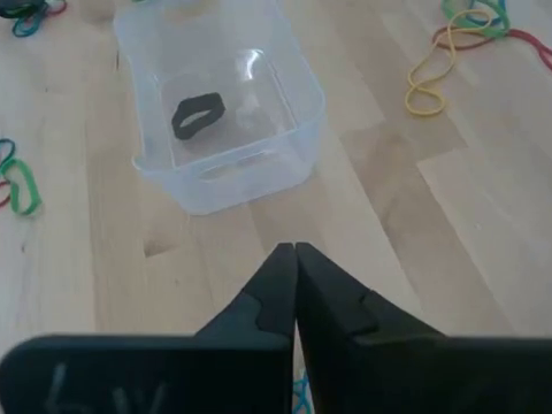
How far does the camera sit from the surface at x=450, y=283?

268 mm.

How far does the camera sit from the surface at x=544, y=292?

259 mm.

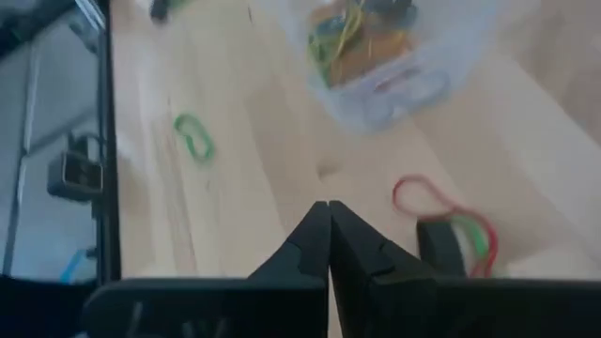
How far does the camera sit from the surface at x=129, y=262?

318 mm.

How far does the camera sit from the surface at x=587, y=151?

206 mm.

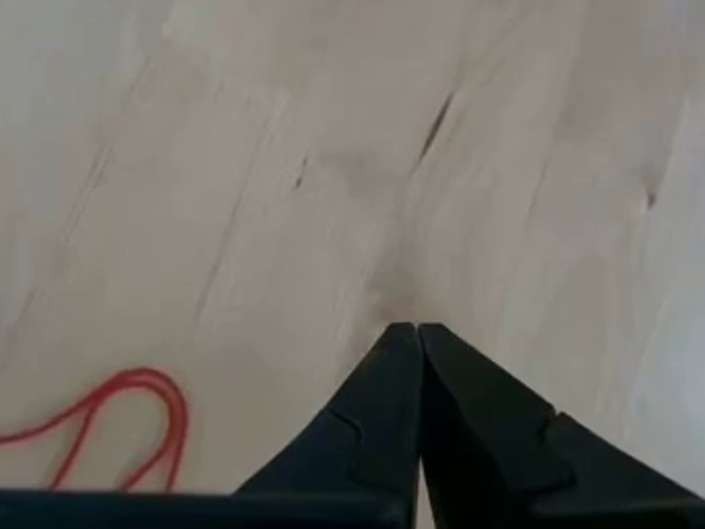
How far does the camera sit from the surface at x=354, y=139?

225 mm.

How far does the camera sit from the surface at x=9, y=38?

201 mm.

